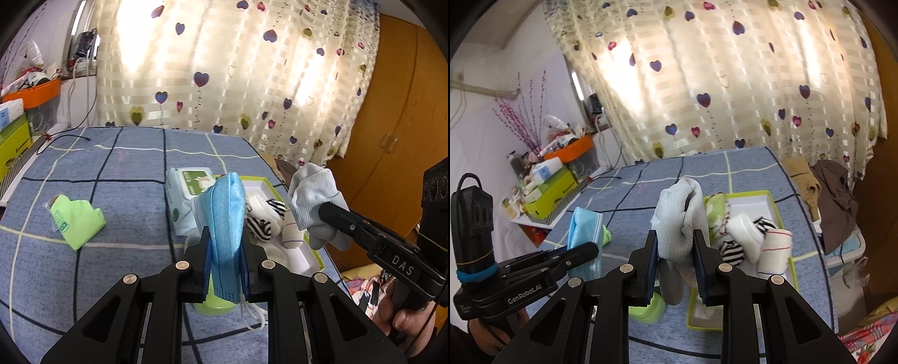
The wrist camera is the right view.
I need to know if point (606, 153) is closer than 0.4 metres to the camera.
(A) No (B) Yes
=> (A) No
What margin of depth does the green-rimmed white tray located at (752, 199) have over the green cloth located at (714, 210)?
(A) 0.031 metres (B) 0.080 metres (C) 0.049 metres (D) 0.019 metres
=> (C) 0.049 metres
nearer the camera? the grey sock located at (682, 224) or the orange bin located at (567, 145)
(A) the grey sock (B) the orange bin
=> (A) the grey sock
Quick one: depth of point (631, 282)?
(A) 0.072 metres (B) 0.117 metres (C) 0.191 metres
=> (A) 0.072 metres
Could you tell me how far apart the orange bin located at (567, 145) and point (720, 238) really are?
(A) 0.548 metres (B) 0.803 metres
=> (B) 0.803 metres
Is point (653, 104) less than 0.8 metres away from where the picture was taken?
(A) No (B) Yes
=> (B) Yes
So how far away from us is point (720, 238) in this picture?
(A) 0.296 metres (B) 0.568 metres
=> (A) 0.296 metres
